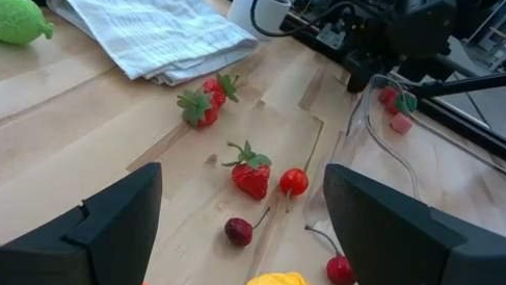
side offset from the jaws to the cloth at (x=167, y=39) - left by 64 mm
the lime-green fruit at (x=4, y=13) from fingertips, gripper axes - left by 190 mm, then up by 46 mm, then forward by 204 mm
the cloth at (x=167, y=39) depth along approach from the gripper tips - 303 mm
